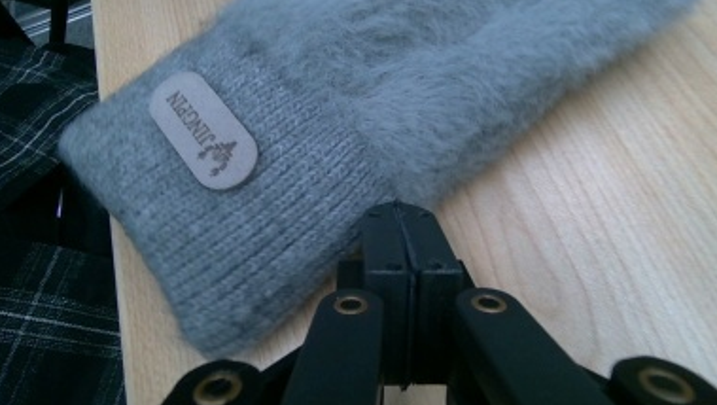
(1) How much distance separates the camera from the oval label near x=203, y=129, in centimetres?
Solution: 12.8
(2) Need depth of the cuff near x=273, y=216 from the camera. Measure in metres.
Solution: 0.117
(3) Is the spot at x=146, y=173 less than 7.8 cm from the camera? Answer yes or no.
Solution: no
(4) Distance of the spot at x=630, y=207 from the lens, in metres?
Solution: 0.112
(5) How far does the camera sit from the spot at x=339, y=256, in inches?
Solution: 3.9
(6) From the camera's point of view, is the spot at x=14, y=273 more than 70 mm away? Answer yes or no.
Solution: yes
